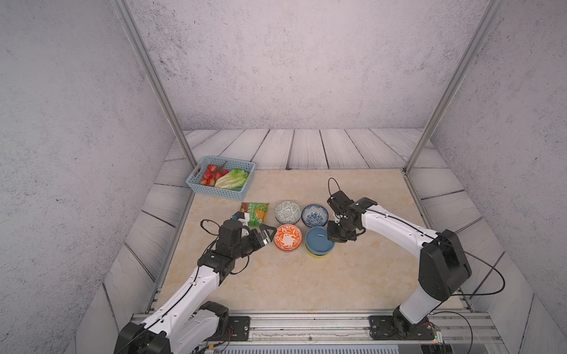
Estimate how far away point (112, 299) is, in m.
0.679
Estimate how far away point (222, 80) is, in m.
0.909
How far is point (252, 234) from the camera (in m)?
0.733
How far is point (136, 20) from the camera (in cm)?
75.0
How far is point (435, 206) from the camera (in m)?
1.059
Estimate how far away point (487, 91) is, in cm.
76.4
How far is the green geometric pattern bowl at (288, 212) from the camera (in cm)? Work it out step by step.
Opposite edges: (276, 206), (299, 218)
Physical size ≈ 11.5 cm
Apparent size = √((299 - 276)² + (218 - 206)²) = 26 px
Focal length ≈ 220 px
Depth = focal length × physical size / apparent size = 220 × 11.5 / 26 = 97.3 cm
